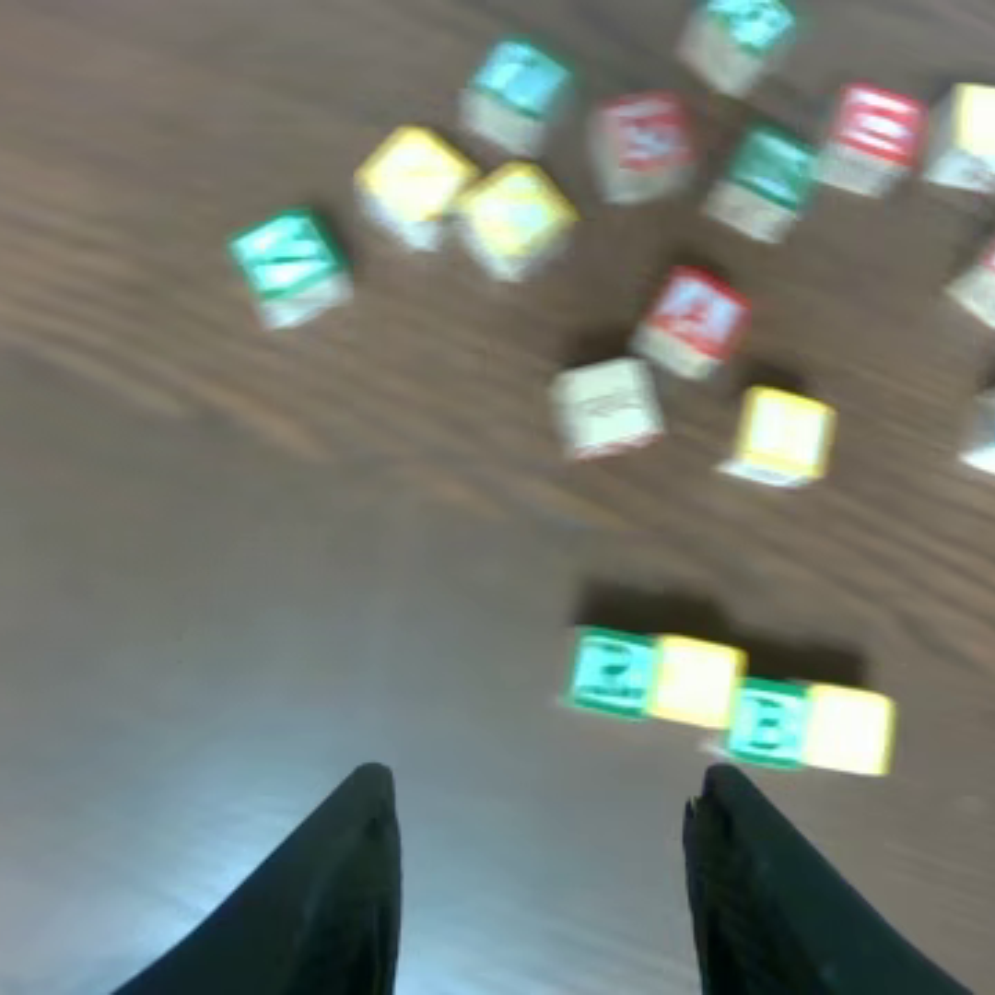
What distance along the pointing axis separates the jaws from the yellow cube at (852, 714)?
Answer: The approach depth from the fingertips to the yellow cube at (852, 714) is about 19.5 cm.
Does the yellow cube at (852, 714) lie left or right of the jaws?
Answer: Relative to the gripper, the yellow cube at (852, 714) is on the right.
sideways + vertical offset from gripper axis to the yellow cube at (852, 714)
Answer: The in-plane displacement from the gripper axis to the yellow cube at (852, 714) amounts to 11.8 cm right and 14.8 cm down.
